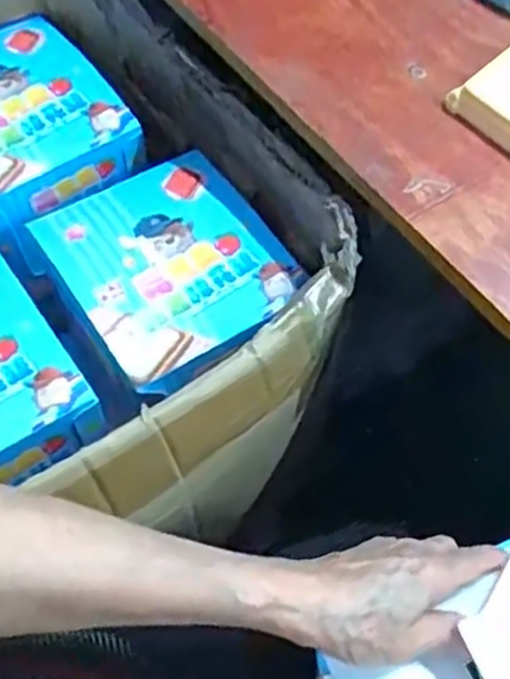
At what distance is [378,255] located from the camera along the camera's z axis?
47.9 centimetres

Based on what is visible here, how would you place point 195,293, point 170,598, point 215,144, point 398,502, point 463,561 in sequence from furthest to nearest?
1. point 215,144
2. point 195,293
3. point 398,502
4. point 463,561
5. point 170,598

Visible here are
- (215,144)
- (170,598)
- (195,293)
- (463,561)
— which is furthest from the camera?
(215,144)

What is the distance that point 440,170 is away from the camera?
47.3cm

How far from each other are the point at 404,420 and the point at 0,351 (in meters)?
0.27

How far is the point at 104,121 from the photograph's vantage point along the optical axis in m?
0.62

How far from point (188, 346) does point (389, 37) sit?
0.25m

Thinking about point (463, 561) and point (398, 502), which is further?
point (398, 502)

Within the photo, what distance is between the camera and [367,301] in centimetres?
48.0

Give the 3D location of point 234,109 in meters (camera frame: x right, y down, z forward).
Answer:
(-0.014, -0.167, 0.573)

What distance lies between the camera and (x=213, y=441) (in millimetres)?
470

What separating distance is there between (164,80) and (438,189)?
9.95 inches

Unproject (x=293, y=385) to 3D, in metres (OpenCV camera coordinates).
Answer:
(0.025, 0.030, 0.499)

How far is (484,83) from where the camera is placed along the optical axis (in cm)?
49.1

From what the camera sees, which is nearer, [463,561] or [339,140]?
[463,561]

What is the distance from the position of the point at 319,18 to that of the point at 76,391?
307 mm

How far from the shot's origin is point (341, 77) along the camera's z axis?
523 millimetres

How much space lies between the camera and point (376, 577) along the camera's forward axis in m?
0.37

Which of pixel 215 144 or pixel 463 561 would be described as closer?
pixel 463 561

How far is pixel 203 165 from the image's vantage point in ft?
1.98

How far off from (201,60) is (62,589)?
395mm

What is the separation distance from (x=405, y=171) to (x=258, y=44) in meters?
0.15

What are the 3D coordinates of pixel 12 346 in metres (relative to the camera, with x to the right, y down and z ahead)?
(-0.160, 0.005, 0.526)
